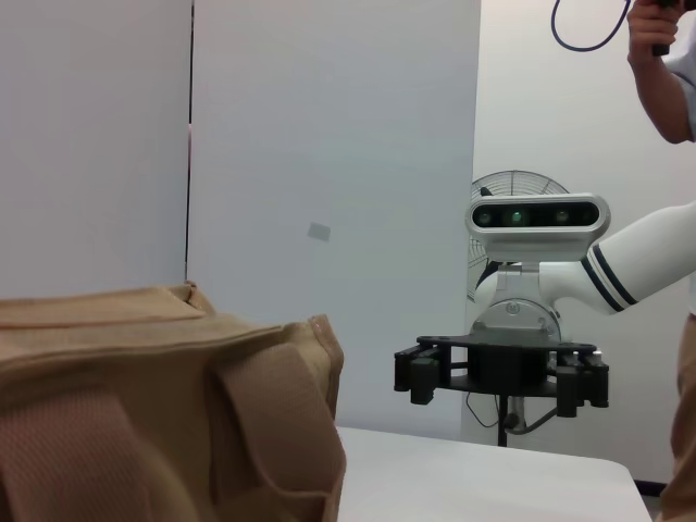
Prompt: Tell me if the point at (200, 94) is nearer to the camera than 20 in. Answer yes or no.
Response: no

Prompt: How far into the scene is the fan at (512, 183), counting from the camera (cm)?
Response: 267.8 cm

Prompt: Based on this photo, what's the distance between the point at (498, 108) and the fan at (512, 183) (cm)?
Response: 31.0 cm

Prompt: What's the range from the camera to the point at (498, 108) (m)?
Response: 2.692 m

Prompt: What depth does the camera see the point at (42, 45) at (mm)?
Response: 638 mm

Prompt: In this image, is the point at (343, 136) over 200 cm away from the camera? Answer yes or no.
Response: no

